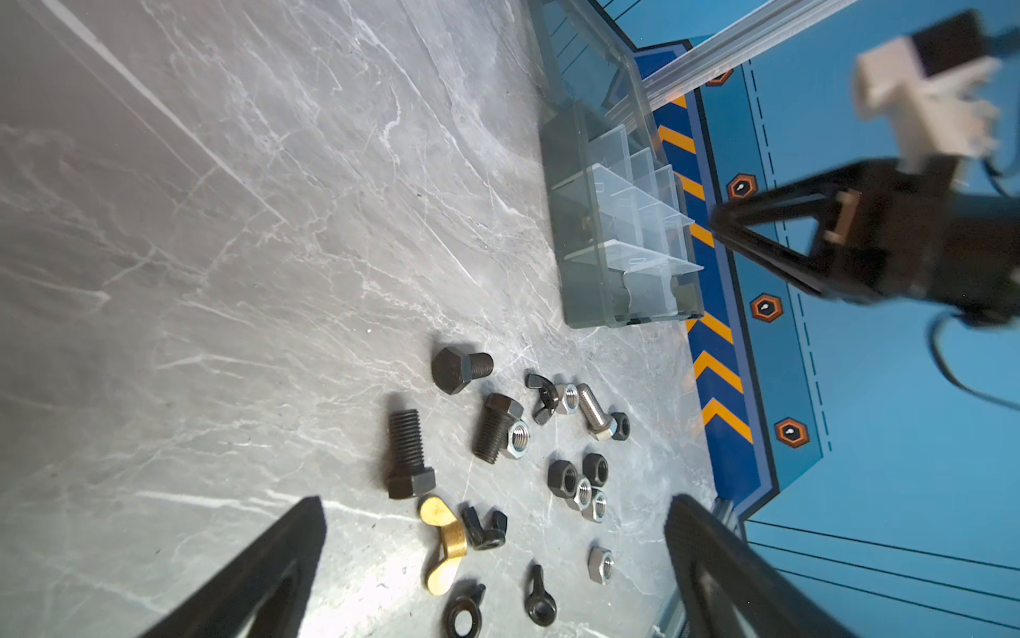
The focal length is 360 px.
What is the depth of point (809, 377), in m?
0.577
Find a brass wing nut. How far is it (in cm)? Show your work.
Location: (437, 514)
Endpoints: (440, 498), (449, 589)
Span in the image = √((449 − 440)² + (589 − 498)²) = 91 px
Physical span ≈ 5.2 cm
Distance = focal length × physical span / span in the image = 360 × 5.2 / 91 = 20.6 cm
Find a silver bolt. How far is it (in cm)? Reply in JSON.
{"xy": [600, 421], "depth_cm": 33.1}
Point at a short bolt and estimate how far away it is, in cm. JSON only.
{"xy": [412, 479], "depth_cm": 17.6}
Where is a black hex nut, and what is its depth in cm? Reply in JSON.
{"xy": [593, 466], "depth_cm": 31.8}
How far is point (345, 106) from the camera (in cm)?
20.5
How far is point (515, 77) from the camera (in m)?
0.339
